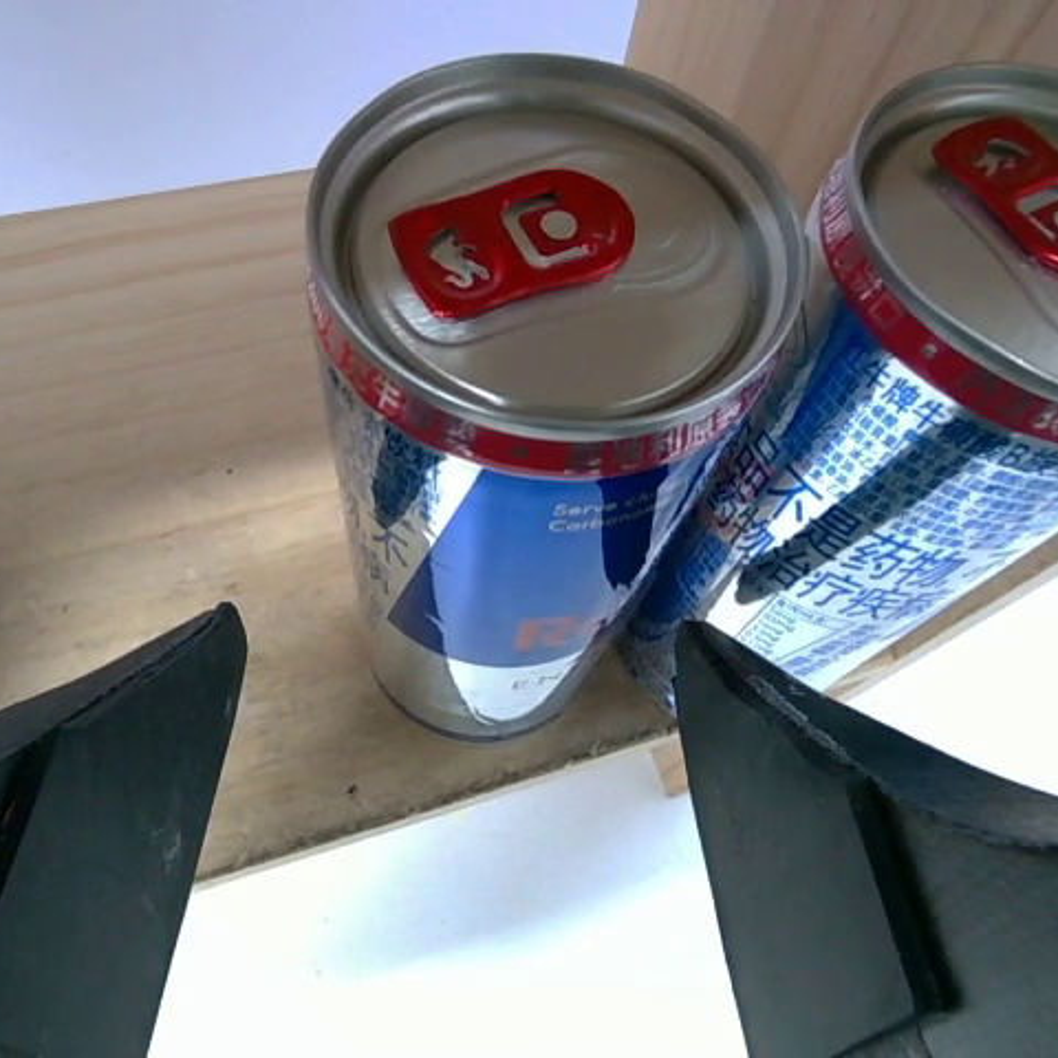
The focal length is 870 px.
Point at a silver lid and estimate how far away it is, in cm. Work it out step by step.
Location: (642, 230)
Edges: (314, 245), (801, 245)
Size in the image = 801 - 314 = 487 px
Physical size ≈ 5.1 cm
Depth = focal length * physical size / size in the image = 870 * 5.1 / 487 = 9.1 cm
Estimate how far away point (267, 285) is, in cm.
24.8
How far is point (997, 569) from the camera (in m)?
0.119
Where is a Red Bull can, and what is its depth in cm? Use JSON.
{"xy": [995, 375], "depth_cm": 8.5}
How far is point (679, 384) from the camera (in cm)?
8.5
